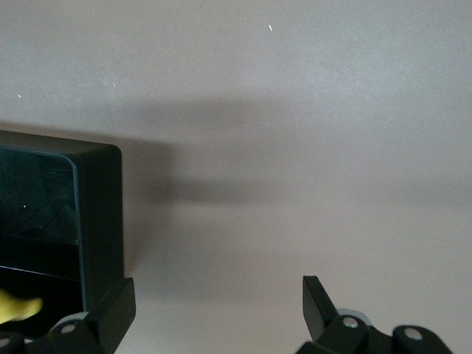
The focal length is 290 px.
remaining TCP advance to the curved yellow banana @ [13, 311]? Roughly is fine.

15 centimetres.

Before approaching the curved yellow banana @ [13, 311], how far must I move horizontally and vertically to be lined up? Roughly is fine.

Left: 24 centimetres and down: 11 centimetres.

